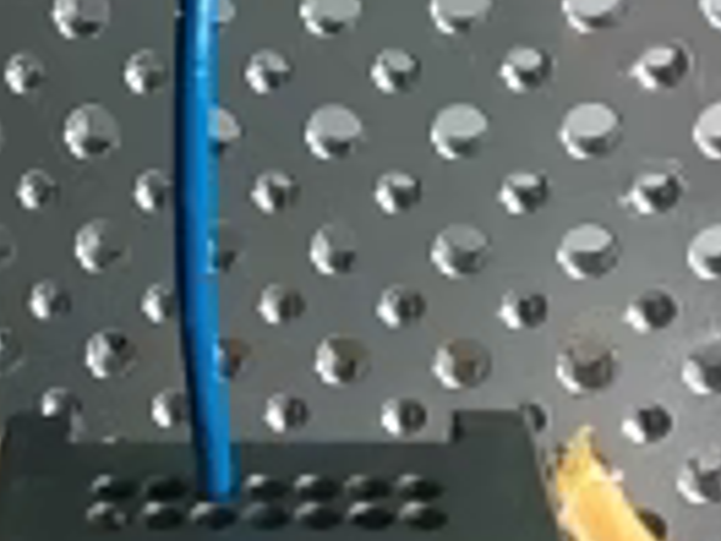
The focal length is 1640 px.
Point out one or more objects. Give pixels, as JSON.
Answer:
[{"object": "blue cable", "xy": [199, 68]}]

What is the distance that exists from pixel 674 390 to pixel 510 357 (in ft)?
0.088

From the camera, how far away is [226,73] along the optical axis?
260mm

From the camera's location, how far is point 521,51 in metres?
0.256

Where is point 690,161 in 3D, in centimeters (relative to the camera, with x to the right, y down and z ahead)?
(5.1, -1.7, 25.9)

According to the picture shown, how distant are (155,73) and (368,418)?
0.069 metres

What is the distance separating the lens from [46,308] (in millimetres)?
280

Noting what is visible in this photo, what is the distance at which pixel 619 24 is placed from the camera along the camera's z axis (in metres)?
0.252

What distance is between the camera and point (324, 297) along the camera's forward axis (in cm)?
27.3

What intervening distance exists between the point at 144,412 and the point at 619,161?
0.091 m

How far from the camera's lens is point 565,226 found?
10.40 inches

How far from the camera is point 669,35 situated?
25.2 cm

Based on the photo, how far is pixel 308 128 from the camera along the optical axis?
0.861 ft

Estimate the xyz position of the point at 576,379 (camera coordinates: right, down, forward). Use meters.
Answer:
(0.036, 0.018, 0.277)
